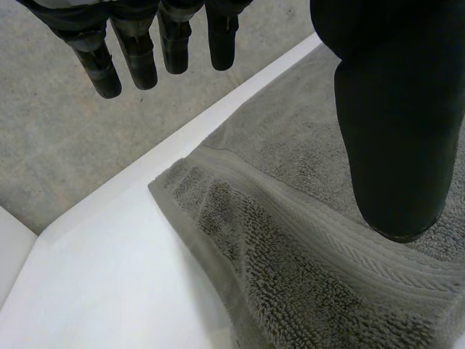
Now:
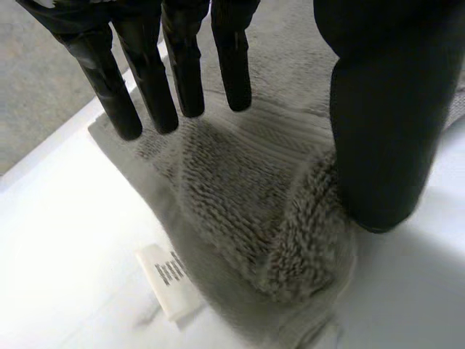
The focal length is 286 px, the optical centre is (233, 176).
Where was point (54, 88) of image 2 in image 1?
[118, 140]
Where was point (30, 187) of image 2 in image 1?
[92, 233]
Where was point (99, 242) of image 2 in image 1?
[164, 310]
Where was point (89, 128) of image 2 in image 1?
[148, 185]
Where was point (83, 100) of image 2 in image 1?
[141, 152]
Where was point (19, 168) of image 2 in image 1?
[79, 209]
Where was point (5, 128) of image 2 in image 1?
[73, 172]
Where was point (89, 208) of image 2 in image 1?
[152, 271]
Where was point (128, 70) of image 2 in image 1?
[182, 127]
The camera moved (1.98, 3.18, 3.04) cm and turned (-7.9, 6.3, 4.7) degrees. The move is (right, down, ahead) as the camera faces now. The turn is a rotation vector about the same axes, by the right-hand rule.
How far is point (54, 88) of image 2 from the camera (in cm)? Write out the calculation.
Match in image 1: (118, 140)
Lens distortion: small
With the camera's turn undone = (118, 140) rotated by (7.9, -6.3, -4.7) degrees = (71, 108)
Parallax in y = 108 - 88 = 20 px
Pixels from centre = 108 - 176 = -68 px
Depth = (focal length * move down - pixels from centre * move ahead) / parallax = (286 * 3.18 - (-68) * 3.04) / 20 = (909.48 - (-206.72)) / 20 = 1116.2 / 20 = 55.8 cm
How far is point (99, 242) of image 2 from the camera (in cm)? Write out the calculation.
Match in image 1: (164, 310)
Lens distortion: small
With the camera's turn undone = (164, 310) rotated by (7.9, -6.3, -4.7) degrees = (144, 274)
Parallax in x = 144 - 99 = 45 px
Pixels from centre = 144 - 233 = -89 px
Depth = (focal length * move right - pixels from centre * move ahead) / parallax = (286 * 1.98 - (-89) * 3.04) / 45 = (566.28 - (-270.56)) / 45 = 836.84 / 45 = 18.6 cm
